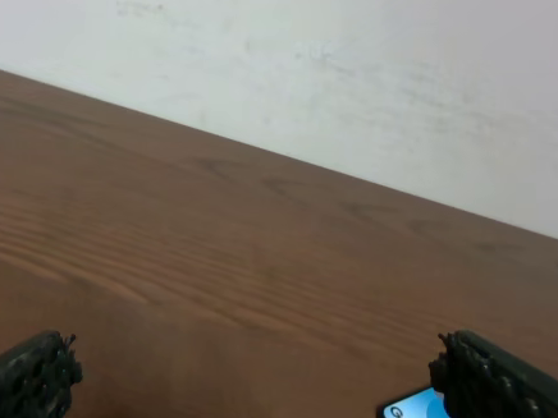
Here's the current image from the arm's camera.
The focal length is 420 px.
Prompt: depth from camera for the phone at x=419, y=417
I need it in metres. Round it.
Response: approximately 0.30m

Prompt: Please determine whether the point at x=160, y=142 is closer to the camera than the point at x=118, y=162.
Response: no

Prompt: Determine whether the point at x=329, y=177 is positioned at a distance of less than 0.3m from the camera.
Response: no

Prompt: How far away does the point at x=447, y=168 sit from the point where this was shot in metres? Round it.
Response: approximately 0.64m

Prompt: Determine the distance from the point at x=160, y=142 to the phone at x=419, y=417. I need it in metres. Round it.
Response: approximately 0.42m

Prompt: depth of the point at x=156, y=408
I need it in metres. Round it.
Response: approximately 0.25m

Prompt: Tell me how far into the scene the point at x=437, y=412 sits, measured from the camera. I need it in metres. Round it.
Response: approximately 0.31m

